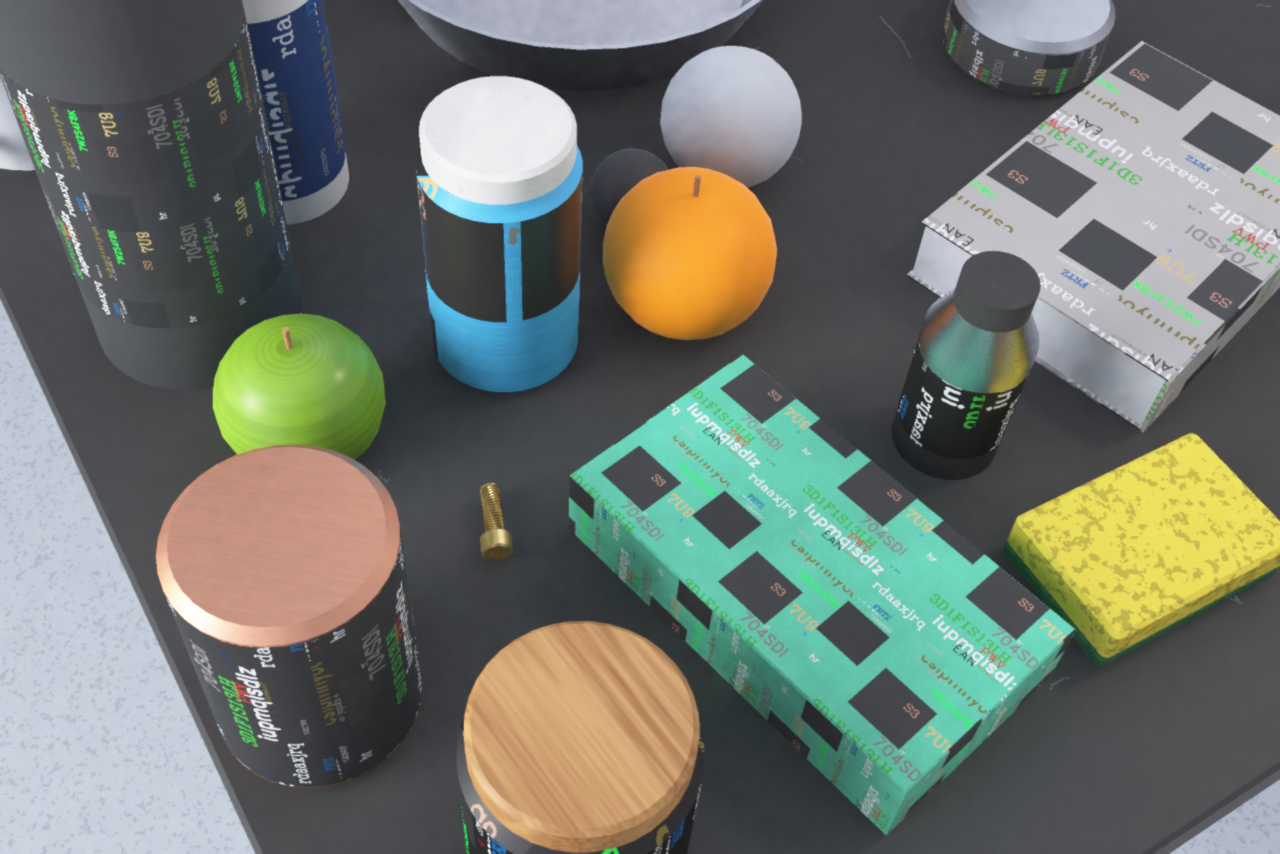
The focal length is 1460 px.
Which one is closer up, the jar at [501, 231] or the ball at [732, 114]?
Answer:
The jar, it seems.
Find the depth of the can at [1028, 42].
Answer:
About 736 millimetres from the camera.
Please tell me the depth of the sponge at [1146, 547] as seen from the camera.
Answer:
565 millimetres.
